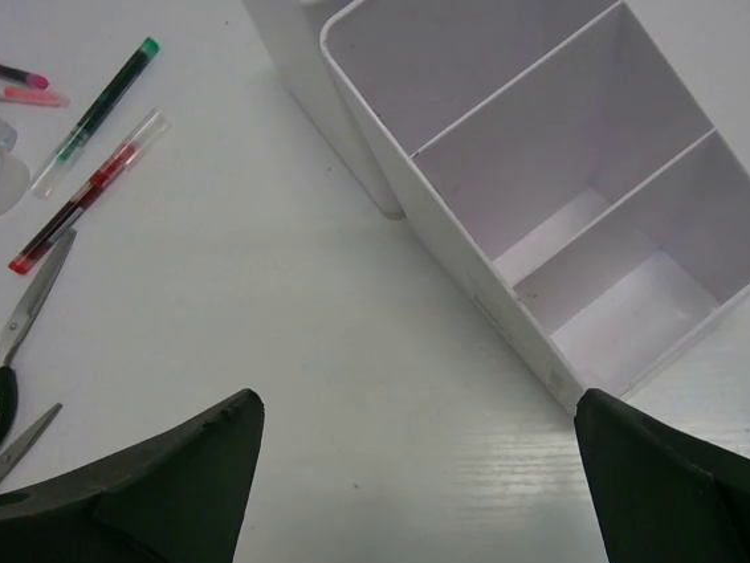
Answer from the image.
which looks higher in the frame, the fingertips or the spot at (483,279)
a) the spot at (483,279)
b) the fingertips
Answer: a
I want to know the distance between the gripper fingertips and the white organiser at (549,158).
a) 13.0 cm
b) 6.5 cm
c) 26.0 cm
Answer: a
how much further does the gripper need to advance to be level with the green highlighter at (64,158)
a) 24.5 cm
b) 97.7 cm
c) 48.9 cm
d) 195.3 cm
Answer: a
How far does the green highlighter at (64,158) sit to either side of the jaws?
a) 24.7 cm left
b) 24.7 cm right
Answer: a
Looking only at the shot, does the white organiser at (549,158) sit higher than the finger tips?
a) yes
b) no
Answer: a
